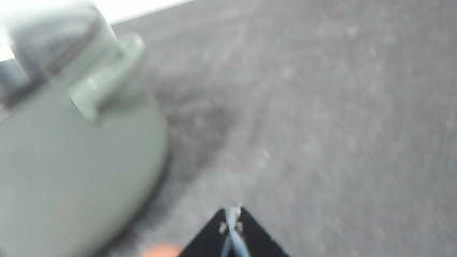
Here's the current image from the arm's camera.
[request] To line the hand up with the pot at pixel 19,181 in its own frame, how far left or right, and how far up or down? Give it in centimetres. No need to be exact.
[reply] Left 13 centimeters, down 7 centimeters.
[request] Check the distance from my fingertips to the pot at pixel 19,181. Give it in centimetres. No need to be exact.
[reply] Roughly 21 centimeters.
